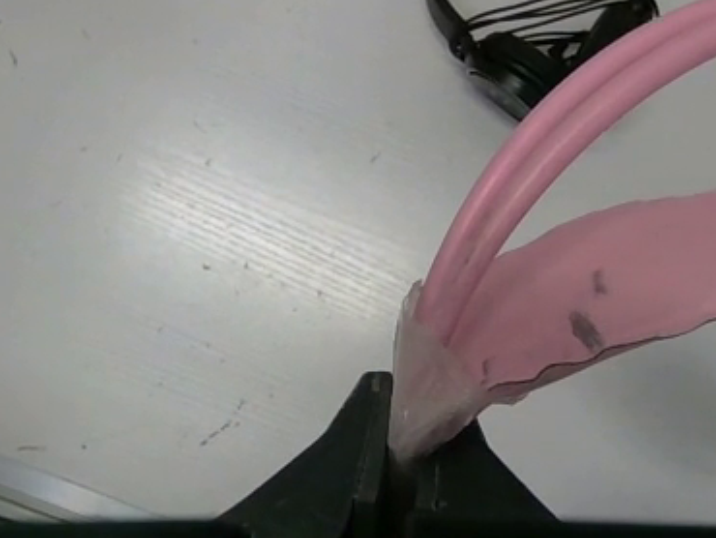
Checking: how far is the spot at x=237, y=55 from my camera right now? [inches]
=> Looks like 20.7 inches.
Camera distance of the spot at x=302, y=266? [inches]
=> About 20.2 inches.
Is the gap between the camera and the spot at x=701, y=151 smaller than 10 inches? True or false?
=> False
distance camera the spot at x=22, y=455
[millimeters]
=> 508 millimeters, roughly.
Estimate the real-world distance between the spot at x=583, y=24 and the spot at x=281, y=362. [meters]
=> Just about 0.303 meters.
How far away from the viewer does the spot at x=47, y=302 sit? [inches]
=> 20.3 inches from the camera.
